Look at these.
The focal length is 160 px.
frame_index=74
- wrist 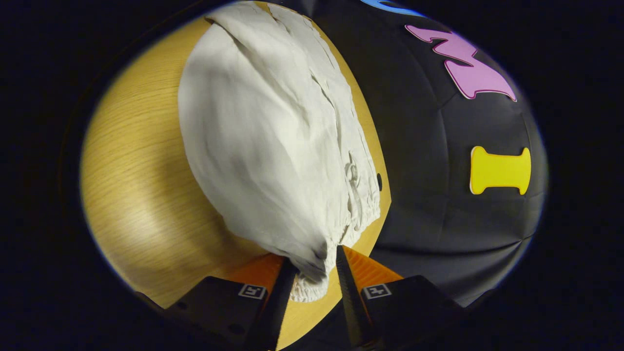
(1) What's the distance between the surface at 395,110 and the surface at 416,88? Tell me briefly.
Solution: Estimated: 110mm.
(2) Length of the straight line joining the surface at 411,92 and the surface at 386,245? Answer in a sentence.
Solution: That's roughly 590mm.
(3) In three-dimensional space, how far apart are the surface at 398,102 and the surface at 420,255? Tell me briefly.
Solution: About 587mm.
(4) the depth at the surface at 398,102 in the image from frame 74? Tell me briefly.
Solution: About 361mm from the camera.
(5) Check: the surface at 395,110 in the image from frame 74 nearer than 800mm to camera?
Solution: Yes
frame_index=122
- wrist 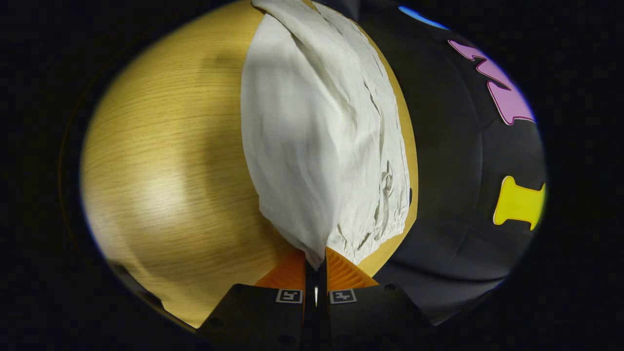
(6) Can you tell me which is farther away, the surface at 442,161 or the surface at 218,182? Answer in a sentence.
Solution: The surface at 442,161 lies farther out.
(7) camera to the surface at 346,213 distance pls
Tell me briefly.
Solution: Maybe 152mm.
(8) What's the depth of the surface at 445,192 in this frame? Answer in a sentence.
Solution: The camera is 344mm from the surface at 445,192.
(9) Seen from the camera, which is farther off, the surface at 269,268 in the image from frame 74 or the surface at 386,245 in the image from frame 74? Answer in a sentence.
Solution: The surface at 386,245 in the image from frame 74 sits farther back.
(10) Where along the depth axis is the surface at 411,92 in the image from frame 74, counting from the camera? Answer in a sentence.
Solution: I'd estimate 312mm.
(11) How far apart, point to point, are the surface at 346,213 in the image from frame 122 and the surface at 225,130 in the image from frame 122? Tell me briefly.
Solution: About 136mm, straight-line.
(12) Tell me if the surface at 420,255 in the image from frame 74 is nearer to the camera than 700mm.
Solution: Yes
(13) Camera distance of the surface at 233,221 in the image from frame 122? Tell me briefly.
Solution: Approximately 92mm.
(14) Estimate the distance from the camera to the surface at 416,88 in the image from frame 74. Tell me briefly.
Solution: 296mm from the camera.
